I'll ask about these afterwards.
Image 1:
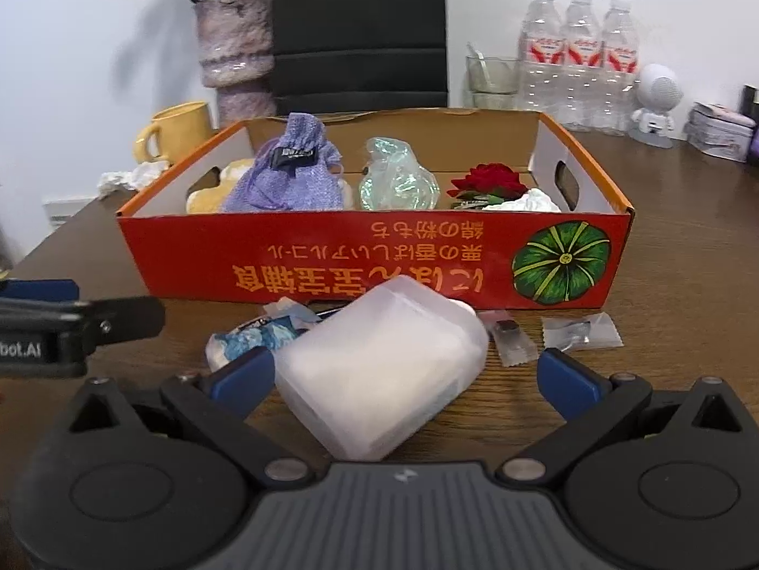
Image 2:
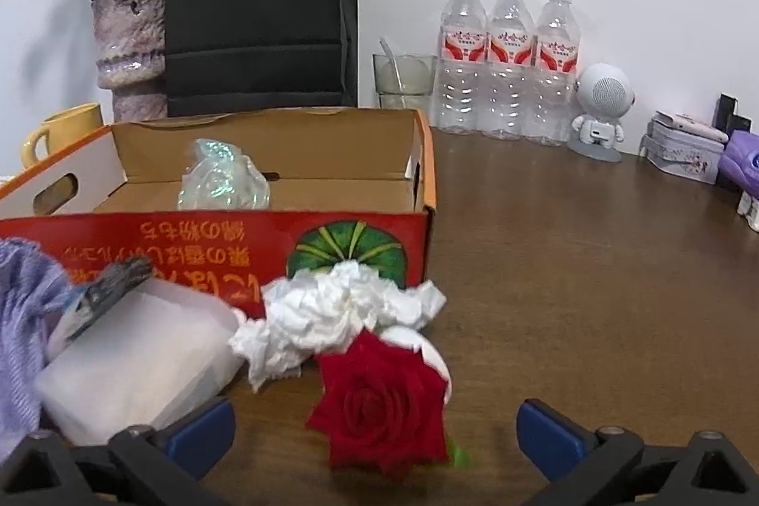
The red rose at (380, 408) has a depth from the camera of 160 mm.
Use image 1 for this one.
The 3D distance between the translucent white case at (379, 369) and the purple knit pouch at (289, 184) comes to 180 mm.
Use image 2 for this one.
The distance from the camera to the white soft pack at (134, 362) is 167 mm.
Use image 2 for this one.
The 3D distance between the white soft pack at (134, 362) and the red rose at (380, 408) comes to 103 mm.
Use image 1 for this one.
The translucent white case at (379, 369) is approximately 91 mm in width.
